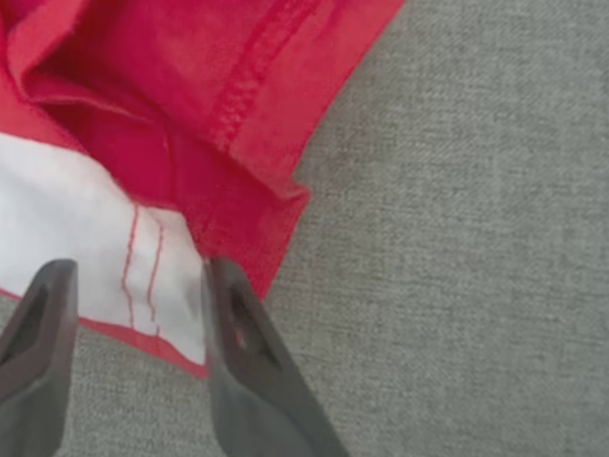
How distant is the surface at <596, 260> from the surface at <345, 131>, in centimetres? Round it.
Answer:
5
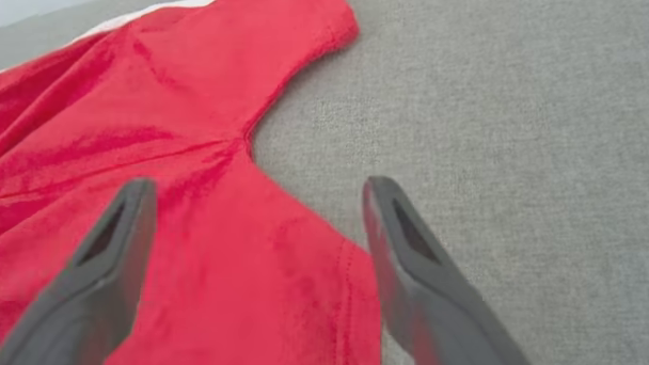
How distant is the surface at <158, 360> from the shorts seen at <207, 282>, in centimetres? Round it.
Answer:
4
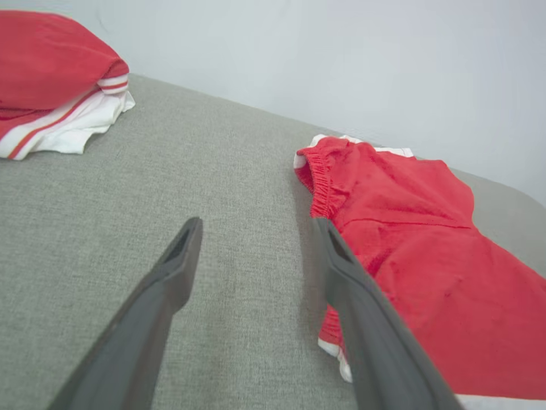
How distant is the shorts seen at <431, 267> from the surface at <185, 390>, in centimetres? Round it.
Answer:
20
